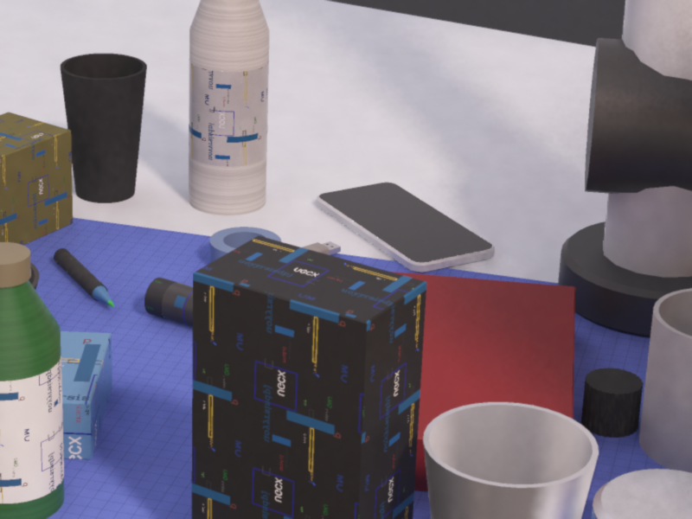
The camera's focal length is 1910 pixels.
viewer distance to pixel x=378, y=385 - 0.93 m
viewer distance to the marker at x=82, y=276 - 1.32 m
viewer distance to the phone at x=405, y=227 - 1.43 m
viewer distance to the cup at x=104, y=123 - 1.44 m
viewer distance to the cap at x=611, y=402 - 1.15 m
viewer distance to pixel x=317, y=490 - 0.96 m
